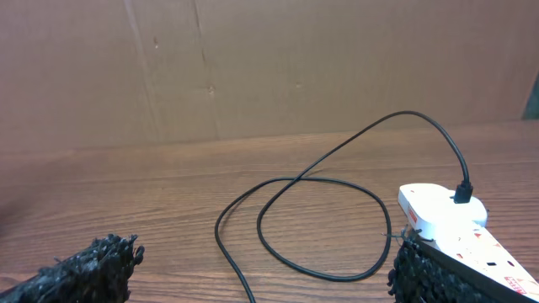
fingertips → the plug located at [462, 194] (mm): 275
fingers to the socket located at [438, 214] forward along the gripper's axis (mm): 160
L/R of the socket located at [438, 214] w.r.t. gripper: right
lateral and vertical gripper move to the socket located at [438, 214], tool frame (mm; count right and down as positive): [178, 107]
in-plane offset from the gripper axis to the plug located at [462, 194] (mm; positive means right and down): [201, 86]
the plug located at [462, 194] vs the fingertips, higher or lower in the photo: higher
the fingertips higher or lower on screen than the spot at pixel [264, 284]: higher
